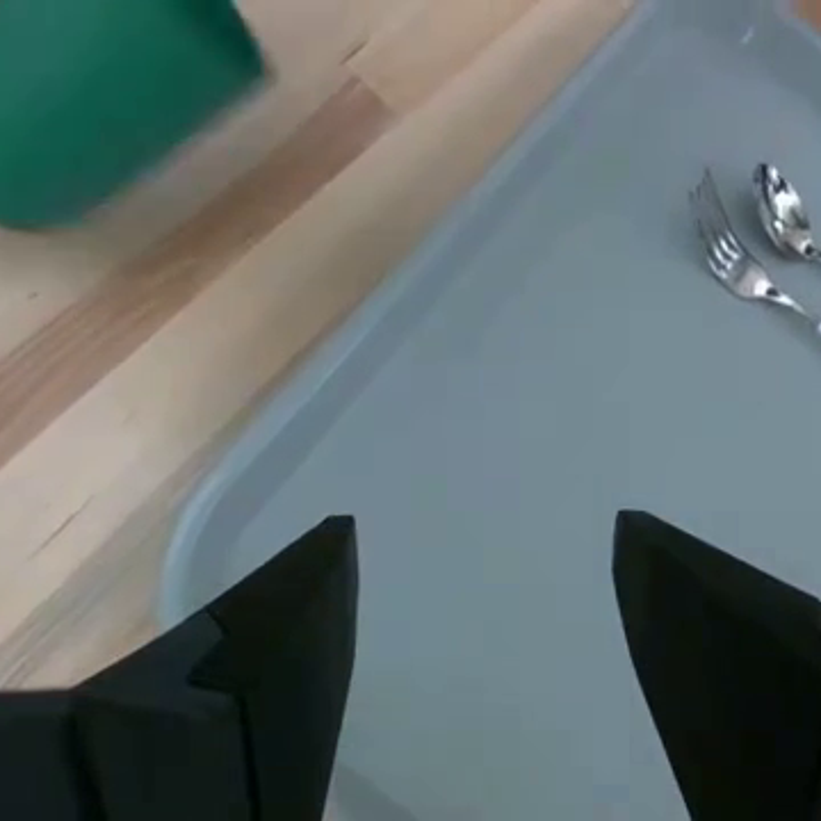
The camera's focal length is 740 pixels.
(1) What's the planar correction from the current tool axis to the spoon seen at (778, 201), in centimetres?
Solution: 17.1 to the right, then 3.2 up
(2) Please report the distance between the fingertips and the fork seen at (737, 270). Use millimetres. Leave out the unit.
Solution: 309
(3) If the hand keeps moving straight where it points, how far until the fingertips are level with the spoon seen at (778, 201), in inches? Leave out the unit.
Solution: 11.4
